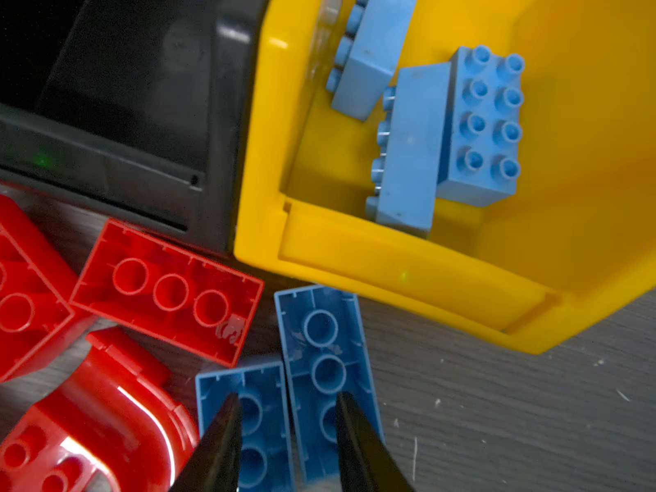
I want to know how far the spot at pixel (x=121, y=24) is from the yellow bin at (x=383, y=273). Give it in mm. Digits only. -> 165
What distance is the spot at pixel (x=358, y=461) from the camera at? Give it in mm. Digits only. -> 70
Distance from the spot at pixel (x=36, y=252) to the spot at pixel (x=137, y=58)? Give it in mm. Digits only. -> 95
